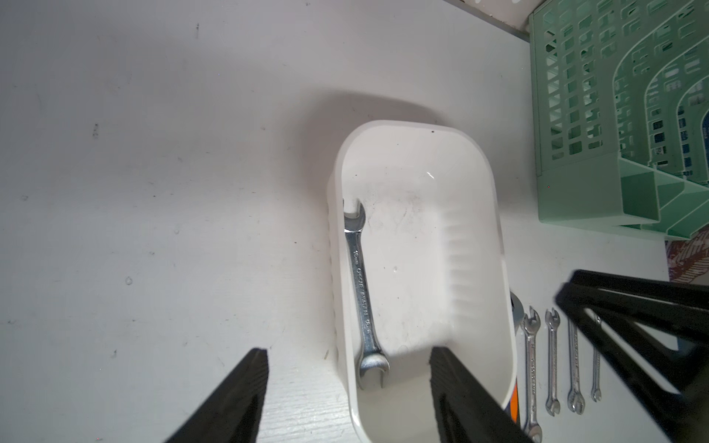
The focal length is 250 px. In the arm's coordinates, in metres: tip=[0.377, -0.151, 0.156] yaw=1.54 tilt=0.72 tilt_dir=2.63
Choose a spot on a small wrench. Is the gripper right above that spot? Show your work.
Small wrench: at (372, 359)
Going straight down, the gripper lands at: (290, 299)
Offset right in the image ≈ 0.080 m
Offset up in the image ≈ -0.058 m
Image right, in the arm's axes = (cos(yaw), sin(yaw)) = (cos(1.54), sin(1.54)) = (0.031, 1.000)
Image up, in the arm's axes = (-sin(yaw), cos(yaw)) = (-1.000, 0.031)
Move = offset right × image right + offset up × image up = 0.080 × (0.031, 1.000) + (-0.058) × (-1.000, 0.031) = (0.060, 0.078) m
Target = tip + move = (0.377, -0.151) + (0.060, 0.078) = (0.437, -0.073) m
Distance to move = √(0.060² + 0.078²) = 0.098 m
Lined up (within 0.02 m)? 0.098 ≥ 0.02, so no
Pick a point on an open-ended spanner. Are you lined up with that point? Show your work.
Open-ended spanner: at (552, 320)
Going straight down, the gripper lands at: (290, 299)
Offset right in the image ≈ 0.357 m
Offset up in the image ≈ -0.046 m
Image right, in the arm's axes = (cos(yaw), sin(yaw)) = (cos(1.54), sin(1.54)) = (0.031, 1.000)
Image up, in the arm's axes = (-sin(yaw), cos(yaw)) = (-1.000, 0.031)
Move = offset right × image right + offset up × image up = 0.357 × (0.031, 1.000) + (-0.046) × (-1.000, 0.031) = (0.057, 0.356) m
Target = tip + move = (0.377, -0.151) + (0.057, 0.356) = (0.434, 0.205) m
Distance to move = √(0.057² + 0.356²) = 0.361 m
Lined up (within 0.02 m)? 0.361 ≥ 0.02, so no
